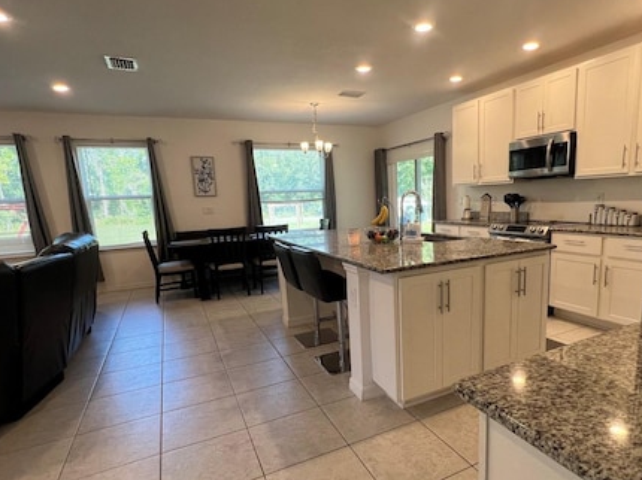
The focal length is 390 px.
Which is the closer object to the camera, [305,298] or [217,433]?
[217,433]

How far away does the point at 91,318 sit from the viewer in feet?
13.7

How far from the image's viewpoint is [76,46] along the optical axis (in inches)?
138

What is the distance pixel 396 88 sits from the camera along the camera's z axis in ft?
15.7

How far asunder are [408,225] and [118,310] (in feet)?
12.7

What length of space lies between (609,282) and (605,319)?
0.33 metres

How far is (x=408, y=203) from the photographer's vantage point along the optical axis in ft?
20.3

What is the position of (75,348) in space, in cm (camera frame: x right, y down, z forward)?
(-194, 89, 334)

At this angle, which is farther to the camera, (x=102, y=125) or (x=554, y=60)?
(x=102, y=125)

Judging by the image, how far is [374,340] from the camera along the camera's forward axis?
2271 millimetres

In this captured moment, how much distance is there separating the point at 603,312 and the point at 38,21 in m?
4.80

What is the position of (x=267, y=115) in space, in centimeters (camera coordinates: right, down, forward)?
(-75, -186, 622)

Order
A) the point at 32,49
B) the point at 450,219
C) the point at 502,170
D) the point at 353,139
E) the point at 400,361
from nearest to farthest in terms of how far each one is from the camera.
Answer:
the point at 400,361 → the point at 32,49 → the point at 502,170 → the point at 450,219 → the point at 353,139

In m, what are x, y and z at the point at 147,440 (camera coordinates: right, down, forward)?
(-0.93, 1.10, 2.18)

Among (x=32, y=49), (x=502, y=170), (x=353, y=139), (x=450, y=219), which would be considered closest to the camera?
(x=32, y=49)

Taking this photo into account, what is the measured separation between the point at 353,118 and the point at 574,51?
3.54 meters

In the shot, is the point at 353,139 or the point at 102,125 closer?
the point at 102,125

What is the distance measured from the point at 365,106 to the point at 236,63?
2.31 metres

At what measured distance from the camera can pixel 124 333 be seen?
414cm

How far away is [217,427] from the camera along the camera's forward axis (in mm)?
2235

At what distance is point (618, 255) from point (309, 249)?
8.09 feet

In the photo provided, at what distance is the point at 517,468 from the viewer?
63 centimetres

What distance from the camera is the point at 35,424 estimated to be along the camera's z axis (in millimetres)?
2434
